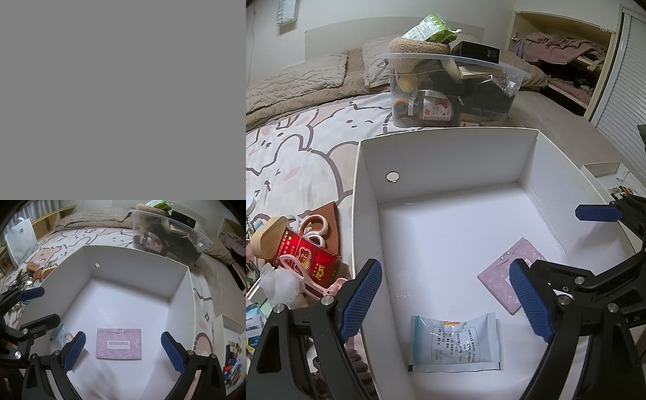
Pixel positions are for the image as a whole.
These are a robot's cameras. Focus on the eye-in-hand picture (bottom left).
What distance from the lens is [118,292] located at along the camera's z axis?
0.848 feet

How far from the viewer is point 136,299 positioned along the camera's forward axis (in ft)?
0.808

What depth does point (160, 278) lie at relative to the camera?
0.208 meters

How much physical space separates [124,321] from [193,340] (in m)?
0.155

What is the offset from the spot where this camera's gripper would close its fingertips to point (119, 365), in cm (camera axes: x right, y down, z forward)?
(-1.0, 8.4, 3.4)

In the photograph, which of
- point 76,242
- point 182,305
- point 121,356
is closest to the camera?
point 182,305

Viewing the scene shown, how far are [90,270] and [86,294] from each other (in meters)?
0.084

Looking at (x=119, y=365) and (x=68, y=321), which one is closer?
(x=119, y=365)

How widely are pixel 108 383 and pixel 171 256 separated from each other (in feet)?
1.638

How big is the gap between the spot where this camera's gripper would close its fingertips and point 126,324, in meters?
0.082

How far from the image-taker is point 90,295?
0.252 m

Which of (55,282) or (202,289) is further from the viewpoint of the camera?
(202,289)

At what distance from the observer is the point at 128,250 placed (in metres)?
0.182

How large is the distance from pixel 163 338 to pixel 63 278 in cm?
22.8

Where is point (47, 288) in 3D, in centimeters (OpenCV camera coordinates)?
(-15.7, -3.5, 14.7)

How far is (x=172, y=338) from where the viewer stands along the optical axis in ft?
0.297

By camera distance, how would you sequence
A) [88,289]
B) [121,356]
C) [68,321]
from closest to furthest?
[121,356] → [68,321] → [88,289]

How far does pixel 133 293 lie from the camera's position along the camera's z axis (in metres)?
0.257

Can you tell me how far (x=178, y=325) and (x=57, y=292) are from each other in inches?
10.11

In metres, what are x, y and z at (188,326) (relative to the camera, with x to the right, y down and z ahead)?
(0.089, 0.028, 0.108)

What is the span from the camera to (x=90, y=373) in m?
0.152

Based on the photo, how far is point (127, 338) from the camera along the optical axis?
0.621 feet

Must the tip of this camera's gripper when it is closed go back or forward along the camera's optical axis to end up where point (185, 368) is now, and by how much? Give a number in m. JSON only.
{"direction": "back", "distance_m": 0.081}

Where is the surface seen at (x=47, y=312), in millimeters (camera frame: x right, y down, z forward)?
(-171, 15, 163)

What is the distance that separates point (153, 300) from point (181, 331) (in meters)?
0.136

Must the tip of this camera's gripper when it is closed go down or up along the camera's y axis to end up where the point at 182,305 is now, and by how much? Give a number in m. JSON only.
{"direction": "up", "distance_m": 0.037}

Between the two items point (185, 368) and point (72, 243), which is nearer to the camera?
point (185, 368)
